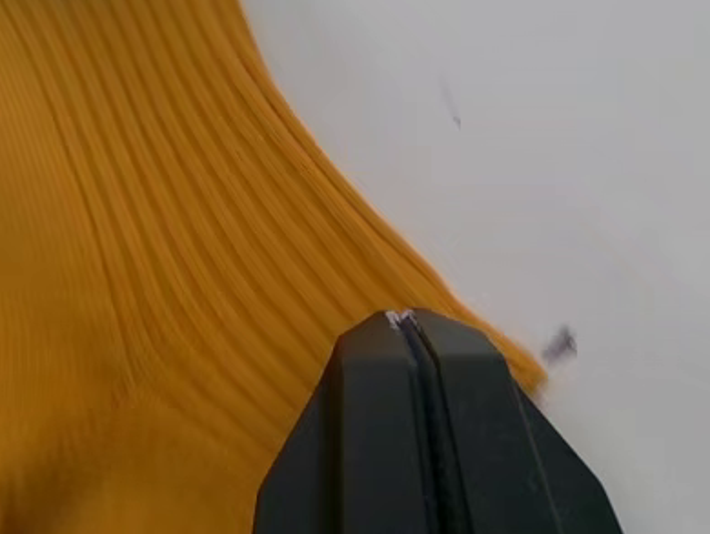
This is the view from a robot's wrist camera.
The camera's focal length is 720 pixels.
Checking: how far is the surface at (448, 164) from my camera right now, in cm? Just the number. 12
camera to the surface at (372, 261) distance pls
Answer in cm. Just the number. 10
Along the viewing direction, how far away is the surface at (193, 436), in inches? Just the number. 4
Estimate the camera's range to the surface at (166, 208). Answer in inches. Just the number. 4
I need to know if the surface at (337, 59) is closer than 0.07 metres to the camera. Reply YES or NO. NO.
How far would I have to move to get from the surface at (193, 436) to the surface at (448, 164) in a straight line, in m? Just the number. 0.06
